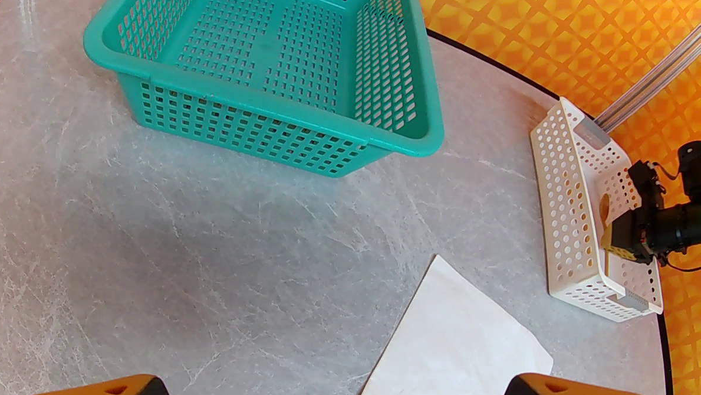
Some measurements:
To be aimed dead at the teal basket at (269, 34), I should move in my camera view up.
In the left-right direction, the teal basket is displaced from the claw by 4 centimeters to the left.
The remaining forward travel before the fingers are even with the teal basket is 39 centimeters.
